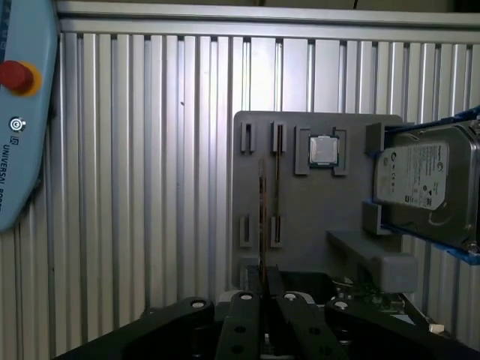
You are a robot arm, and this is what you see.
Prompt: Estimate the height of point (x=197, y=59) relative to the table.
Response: 0.000 metres.

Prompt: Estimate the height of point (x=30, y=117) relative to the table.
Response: 0.031 metres.

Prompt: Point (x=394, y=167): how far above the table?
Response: 0.054 metres.

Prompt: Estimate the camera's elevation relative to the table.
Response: 0.363 metres.

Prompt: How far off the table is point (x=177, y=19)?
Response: 0.000 metres.

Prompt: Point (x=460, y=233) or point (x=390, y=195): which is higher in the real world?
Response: Point (x=460, y=233).

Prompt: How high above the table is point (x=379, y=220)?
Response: 0.045 metres.

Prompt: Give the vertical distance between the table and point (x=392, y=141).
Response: 0.048 metres.

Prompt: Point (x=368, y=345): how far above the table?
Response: 0.274 metres.

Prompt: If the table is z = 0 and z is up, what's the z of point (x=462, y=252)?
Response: 0.142 metres.

